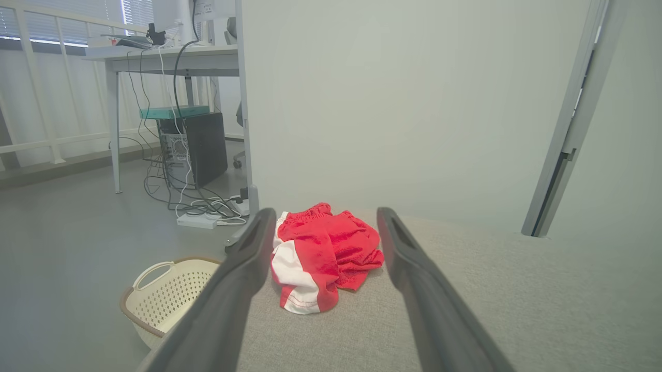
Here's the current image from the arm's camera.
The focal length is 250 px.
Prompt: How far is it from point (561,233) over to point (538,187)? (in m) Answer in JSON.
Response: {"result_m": 0.160}

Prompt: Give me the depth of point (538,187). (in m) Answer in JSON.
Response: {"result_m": 0.697}

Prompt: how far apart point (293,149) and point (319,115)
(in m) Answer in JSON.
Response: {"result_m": 0.162}

